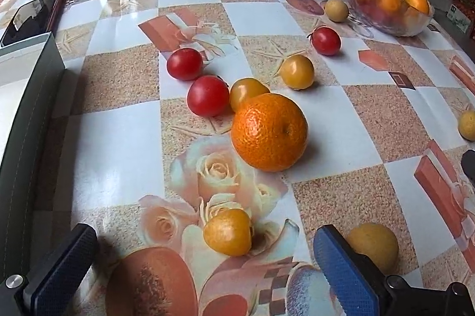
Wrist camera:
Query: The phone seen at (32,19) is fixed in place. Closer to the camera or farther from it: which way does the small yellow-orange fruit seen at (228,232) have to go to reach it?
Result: farther
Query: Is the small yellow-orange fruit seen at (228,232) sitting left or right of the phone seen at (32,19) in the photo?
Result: right
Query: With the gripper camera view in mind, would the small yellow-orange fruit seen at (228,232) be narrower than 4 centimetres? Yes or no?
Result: yes
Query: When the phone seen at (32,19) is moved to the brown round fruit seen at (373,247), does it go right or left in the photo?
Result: right
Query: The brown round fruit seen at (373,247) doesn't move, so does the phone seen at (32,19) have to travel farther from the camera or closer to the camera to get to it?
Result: closer
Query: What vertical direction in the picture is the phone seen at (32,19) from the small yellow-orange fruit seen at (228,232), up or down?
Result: up
